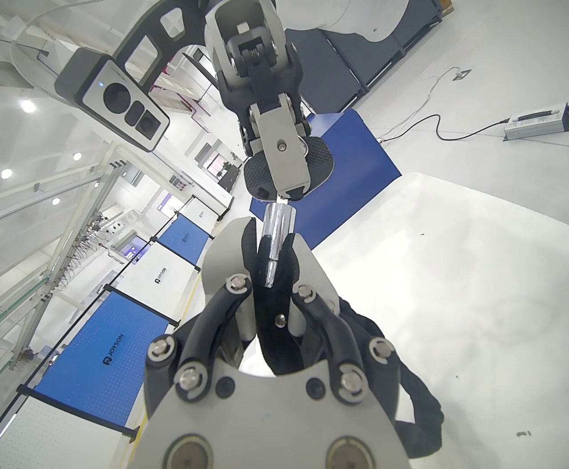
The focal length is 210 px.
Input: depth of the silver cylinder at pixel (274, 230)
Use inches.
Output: about 4.7 in
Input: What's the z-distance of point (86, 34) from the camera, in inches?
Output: about 128.4 in
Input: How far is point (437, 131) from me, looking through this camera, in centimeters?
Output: about 155.2 cm
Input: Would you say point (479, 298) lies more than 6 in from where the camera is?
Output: yes
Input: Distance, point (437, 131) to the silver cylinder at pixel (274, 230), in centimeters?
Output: about 207.4 cm
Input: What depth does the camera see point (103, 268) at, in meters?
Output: about 5.148 m
